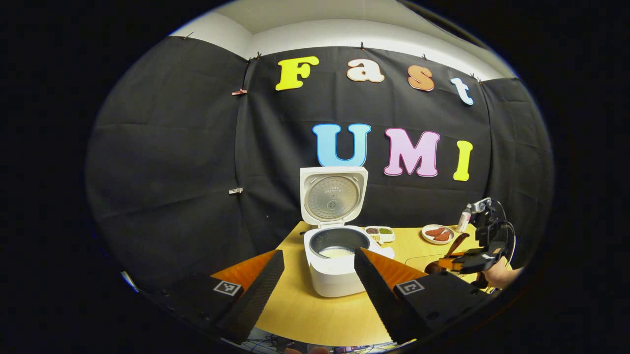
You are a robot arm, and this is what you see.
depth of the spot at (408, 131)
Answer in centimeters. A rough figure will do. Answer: 73 cm, roughly.
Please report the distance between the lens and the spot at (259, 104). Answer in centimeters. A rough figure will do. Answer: I'd estimate 85 cm.
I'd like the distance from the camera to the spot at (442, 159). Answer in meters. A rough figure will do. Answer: I'd say 0.68 m.
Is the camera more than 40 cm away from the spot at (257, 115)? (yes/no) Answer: yes
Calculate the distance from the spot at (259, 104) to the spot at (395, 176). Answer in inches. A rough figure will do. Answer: The distance is about 38 in.
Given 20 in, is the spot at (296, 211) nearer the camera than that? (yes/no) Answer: no
